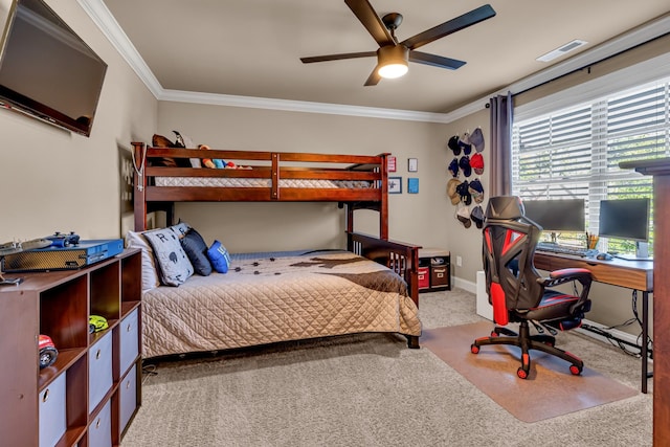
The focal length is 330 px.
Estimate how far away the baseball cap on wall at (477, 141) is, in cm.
403.3
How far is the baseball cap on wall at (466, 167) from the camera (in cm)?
423.8
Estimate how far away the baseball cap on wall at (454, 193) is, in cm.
447.5
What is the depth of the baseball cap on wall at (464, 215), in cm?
430.5
